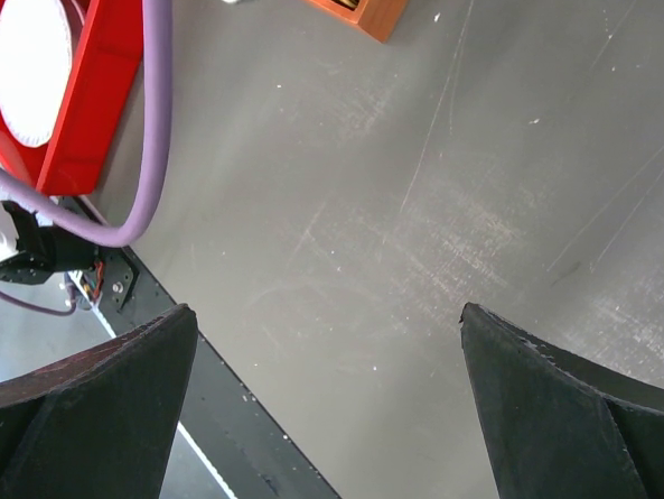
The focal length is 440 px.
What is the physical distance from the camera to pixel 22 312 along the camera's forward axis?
2.480 ft

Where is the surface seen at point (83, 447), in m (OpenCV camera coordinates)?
(-0.047, 0.037, 0.082)

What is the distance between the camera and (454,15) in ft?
1.095

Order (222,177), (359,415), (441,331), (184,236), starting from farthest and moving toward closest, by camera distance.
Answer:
(184,236) → (222,177) → (359,415) → (441,331)

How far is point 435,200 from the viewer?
1.154 ft

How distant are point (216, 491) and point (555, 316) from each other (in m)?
0.435

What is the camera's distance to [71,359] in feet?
0.316

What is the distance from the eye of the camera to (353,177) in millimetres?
390

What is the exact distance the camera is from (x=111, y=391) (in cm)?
9.2

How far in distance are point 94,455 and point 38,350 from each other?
796 millimetres

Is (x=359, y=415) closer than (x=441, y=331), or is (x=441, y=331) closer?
(x=441, y=331)

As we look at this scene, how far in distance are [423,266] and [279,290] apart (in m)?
0.157

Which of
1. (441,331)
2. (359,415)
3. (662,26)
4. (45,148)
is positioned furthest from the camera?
(45,148)

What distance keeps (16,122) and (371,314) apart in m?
0.580

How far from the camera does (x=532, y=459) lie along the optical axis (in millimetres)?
96

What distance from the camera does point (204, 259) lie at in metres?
0.503

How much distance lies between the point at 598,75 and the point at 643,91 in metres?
0.029

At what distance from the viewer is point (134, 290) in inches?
22.69

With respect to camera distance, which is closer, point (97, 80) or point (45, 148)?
point (97, 80)

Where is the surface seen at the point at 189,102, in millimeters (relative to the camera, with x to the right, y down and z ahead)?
(-159, -165, 494)

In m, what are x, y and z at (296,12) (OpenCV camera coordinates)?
(-0.033, -0.221, 0.411)

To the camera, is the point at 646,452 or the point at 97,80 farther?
the point at 97,80

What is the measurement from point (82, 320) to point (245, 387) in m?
0.328
